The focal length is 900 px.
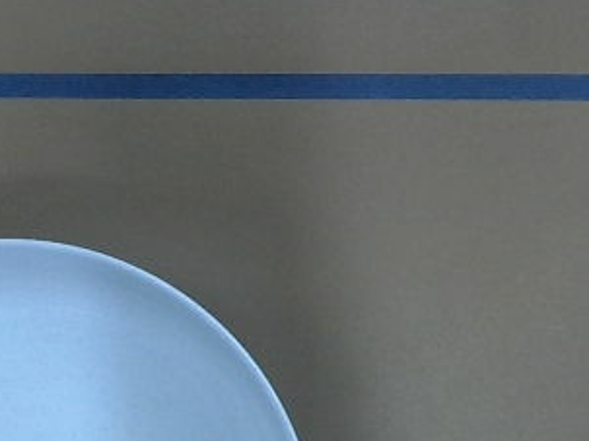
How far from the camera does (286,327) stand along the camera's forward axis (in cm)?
36.1

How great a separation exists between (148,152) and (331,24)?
88mm

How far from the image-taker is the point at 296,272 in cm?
35.8

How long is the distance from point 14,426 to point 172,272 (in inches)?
3.46

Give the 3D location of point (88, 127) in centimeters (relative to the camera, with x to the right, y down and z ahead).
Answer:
(-8.1, -3.7, 35.9)

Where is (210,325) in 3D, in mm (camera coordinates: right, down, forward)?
(-31, 39, 338)

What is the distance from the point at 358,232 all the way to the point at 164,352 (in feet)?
0.290

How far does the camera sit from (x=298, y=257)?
1.170ft

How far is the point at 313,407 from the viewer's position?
0.364m

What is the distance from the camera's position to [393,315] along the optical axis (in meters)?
0.355

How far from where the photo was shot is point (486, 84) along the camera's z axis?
1.117 feet

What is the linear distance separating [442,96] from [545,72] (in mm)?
40

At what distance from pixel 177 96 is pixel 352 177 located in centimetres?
7.6

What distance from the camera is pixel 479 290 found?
350 millimetres

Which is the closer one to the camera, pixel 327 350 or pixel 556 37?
pixel 556 37

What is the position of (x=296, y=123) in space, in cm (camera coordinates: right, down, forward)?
(0.1, -3.8, 35.0)

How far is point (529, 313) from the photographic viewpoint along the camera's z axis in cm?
34.9

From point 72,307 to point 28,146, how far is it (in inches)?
2.62

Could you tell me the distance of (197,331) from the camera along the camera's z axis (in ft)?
1.128
